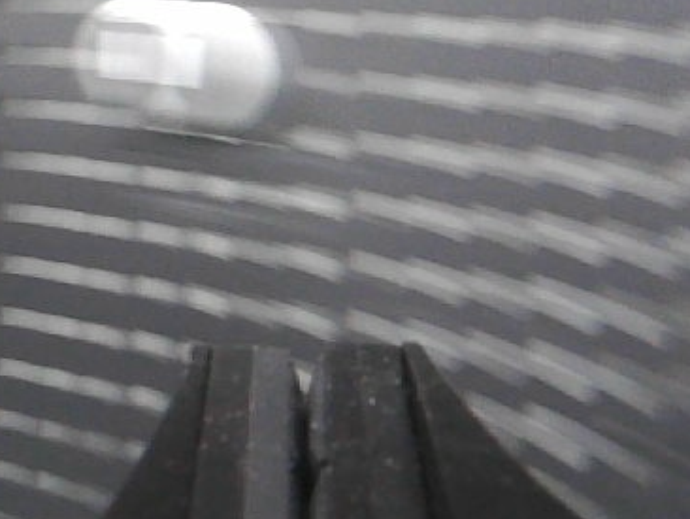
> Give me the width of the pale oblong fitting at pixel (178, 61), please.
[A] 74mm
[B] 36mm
B
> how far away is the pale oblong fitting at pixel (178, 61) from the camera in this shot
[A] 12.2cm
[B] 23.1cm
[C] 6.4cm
B
